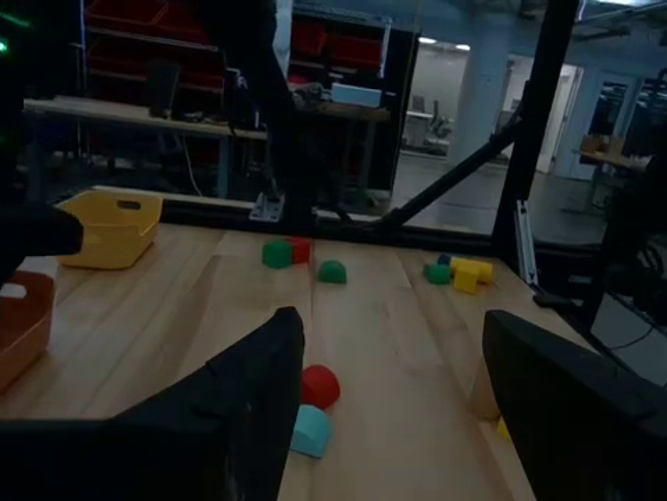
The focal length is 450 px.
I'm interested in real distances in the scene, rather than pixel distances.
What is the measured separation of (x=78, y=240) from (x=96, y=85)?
3.761m

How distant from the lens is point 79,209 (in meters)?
0.626

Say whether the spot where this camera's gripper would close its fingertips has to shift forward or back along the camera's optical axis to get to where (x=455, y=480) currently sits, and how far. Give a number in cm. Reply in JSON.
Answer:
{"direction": "forward", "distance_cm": 19.5}

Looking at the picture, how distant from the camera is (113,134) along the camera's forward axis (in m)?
3.384

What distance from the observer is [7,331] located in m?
0.398

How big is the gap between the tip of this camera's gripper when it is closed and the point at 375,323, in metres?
0.403

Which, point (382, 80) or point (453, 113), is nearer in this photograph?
point (382, 80)

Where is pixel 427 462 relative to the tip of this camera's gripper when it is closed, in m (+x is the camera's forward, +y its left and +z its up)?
(0.209, -0.051, -0.133)

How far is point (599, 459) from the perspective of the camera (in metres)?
0.063

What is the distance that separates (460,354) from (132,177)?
11.249 ft

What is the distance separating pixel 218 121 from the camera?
3056 millimetres

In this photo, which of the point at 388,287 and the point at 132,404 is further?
the point at 388,287

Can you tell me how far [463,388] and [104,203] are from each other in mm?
546

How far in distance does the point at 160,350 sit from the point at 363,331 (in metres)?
0.202

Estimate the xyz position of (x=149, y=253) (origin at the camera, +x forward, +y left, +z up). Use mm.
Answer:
(619, 247, -5)

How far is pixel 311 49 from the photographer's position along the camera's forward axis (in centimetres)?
334.4

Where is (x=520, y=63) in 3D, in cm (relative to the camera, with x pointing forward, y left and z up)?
(391.6, -167.1, 167.0)

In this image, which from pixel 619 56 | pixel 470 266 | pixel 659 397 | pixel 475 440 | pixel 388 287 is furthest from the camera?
pixel 619 56

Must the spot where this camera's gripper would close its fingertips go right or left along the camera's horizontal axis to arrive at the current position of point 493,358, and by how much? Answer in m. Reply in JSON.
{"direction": "right", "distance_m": 0.020}

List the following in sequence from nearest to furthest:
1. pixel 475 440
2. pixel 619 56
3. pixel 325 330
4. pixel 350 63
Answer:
pixel 475 440 < pixel 325 330 < pixel 350 63 < pixel 619 56

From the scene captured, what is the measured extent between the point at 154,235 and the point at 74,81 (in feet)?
11.385

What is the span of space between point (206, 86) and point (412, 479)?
3.493 m

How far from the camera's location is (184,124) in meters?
2.825

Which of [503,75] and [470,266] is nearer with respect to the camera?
[470,266]

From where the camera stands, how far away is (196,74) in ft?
11.218

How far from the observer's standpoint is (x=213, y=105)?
3364 millimetres

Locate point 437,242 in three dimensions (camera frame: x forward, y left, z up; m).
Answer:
(0.793, -0.185, 0.014)
